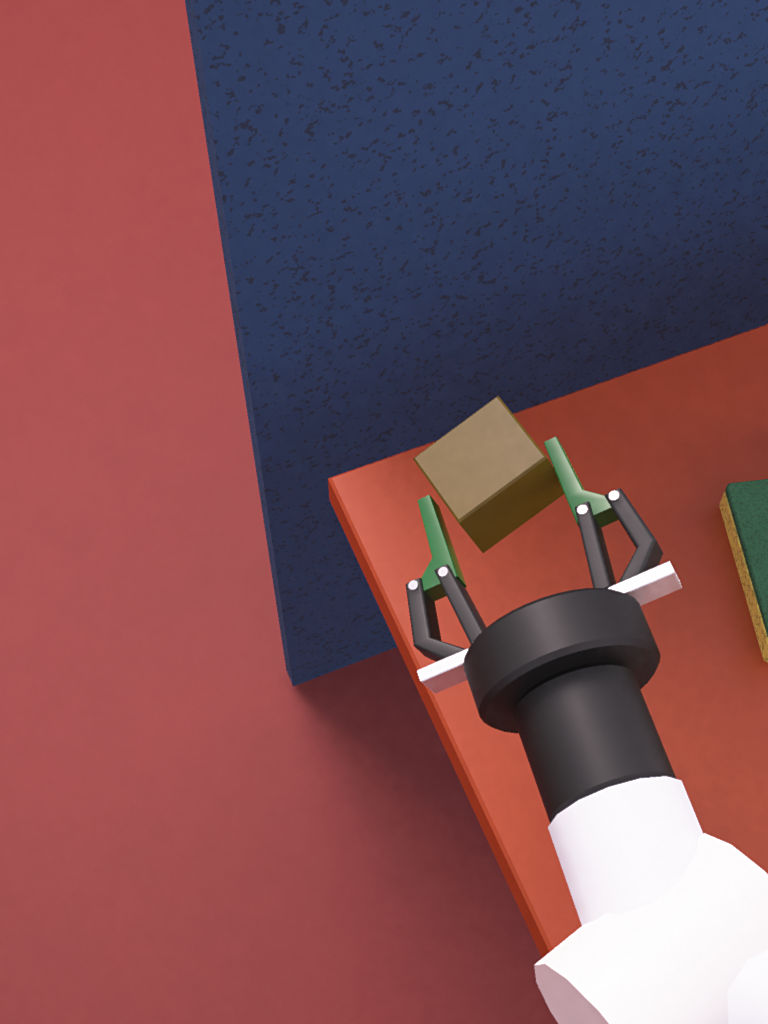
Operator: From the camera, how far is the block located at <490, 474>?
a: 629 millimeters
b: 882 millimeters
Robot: a
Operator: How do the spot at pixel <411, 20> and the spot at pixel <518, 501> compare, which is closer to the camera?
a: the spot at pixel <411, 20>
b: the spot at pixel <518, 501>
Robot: b
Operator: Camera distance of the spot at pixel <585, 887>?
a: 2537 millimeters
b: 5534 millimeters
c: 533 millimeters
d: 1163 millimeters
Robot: c
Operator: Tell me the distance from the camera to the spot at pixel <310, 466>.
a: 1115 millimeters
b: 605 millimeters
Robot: a
